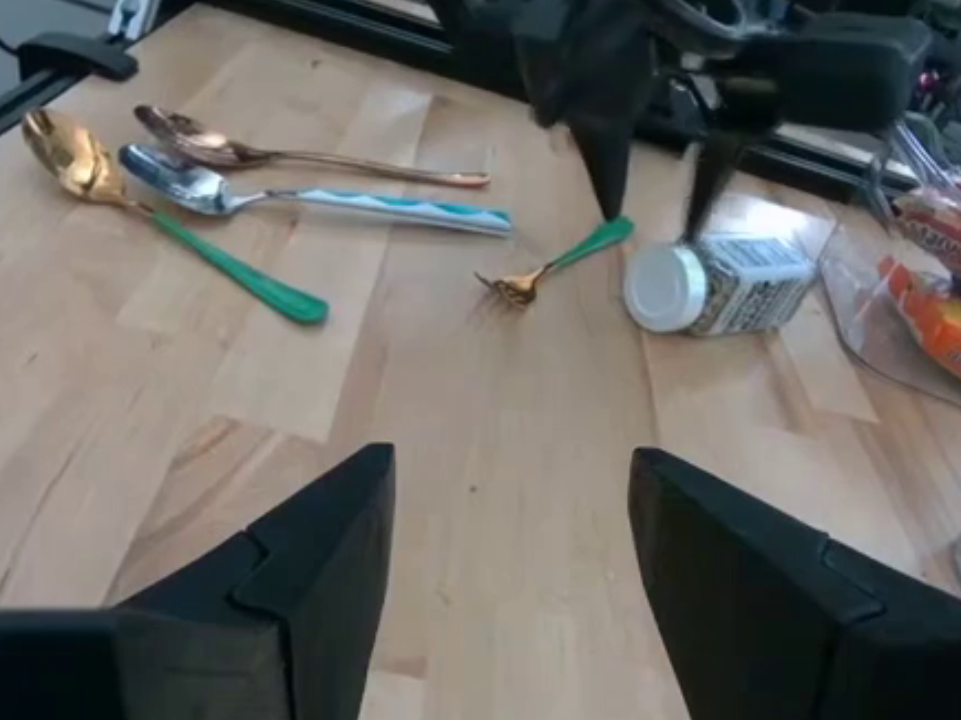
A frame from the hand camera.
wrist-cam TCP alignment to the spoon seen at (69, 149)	174 millimeters left, then 29 millimeters up
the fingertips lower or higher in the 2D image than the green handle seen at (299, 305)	lower
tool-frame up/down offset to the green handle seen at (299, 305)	28 millimeters down
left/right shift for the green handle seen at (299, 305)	73 millimeters left
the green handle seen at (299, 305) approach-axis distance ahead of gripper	176 millimeters
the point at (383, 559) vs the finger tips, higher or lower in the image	lower
